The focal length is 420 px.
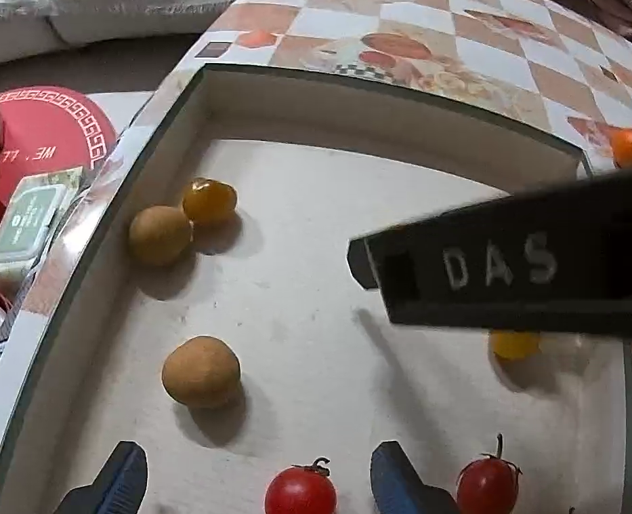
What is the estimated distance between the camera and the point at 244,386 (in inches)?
5.57

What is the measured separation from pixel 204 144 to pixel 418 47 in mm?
194

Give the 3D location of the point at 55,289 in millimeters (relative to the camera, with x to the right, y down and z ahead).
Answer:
(-120, 11, 167)

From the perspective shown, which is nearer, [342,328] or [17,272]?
[342,328]

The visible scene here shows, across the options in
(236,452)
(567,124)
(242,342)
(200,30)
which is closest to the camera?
(236,452)

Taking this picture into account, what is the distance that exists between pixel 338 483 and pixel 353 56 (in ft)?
0.880

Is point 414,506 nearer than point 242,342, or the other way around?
point 414,506

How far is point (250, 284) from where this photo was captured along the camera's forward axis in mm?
166

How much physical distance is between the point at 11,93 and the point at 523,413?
35.08 inches

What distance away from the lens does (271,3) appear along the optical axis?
1.086ft

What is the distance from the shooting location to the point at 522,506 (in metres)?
0.122

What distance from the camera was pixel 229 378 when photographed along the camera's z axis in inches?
4.99

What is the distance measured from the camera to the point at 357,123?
0.218 metres

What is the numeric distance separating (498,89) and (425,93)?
0.117 m

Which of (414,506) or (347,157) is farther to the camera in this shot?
(347,157)

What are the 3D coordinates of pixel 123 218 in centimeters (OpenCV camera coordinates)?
(-7.7, -1.8, 15.7)

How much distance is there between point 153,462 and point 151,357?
40mm

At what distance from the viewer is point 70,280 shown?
4.98 inches

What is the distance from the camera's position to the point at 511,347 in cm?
14.4

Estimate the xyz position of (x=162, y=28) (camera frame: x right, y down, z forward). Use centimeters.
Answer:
(-41.0, -69.5, 104.3)

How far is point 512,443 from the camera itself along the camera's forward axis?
0.446ft

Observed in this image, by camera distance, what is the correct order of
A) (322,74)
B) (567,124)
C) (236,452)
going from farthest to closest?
(567,124) > (322,74) > (236,452)

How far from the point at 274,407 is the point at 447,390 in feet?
0.214
